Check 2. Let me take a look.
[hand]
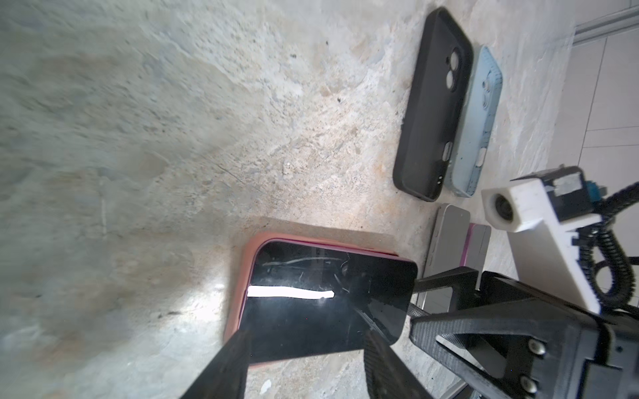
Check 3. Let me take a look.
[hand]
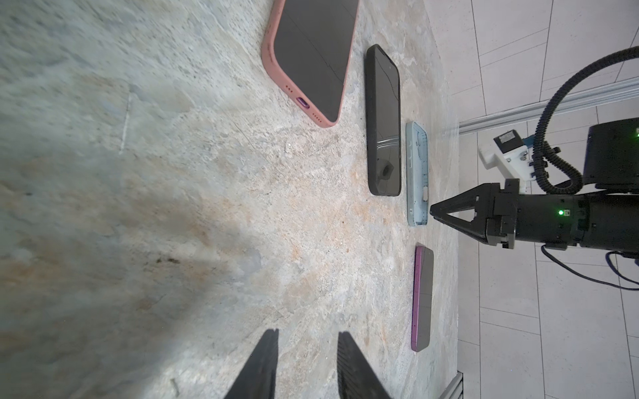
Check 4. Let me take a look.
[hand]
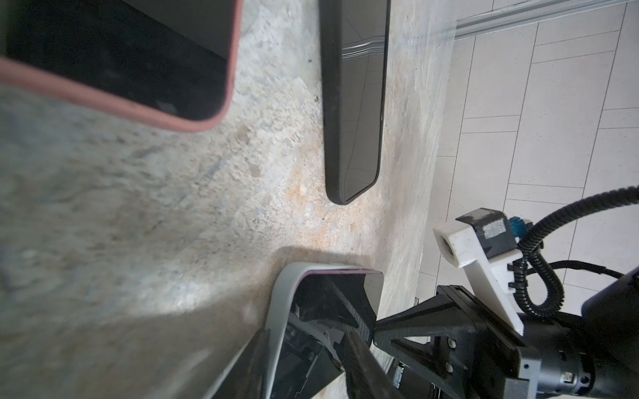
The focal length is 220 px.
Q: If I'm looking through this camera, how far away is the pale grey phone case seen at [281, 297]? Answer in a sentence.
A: Its depth is about 4.1 inches.
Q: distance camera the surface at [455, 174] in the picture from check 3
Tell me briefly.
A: Around 26.0 inches.
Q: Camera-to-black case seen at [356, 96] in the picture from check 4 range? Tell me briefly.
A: 5.2 inches.
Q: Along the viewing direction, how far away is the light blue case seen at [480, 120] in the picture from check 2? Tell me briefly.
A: Somewhere near 10.8 inches.
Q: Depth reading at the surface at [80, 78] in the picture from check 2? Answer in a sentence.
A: The camera is 3.2 inches from the surface at [80, 78] in the picture from check 2.
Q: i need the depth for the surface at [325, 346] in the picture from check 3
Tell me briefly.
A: Approximately 6.9 inches.
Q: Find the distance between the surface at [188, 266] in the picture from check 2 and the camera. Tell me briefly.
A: Close to 4.4 inches.
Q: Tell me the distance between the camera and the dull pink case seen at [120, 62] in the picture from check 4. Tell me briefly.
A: Roughly 1.8 inches.
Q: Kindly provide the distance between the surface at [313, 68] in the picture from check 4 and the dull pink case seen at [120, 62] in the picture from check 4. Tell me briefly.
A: Around 3.4 inches, point to point.
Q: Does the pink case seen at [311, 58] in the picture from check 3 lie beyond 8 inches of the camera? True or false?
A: False
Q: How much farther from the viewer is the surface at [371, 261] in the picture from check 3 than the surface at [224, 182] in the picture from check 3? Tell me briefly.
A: 4.8 inches farther.
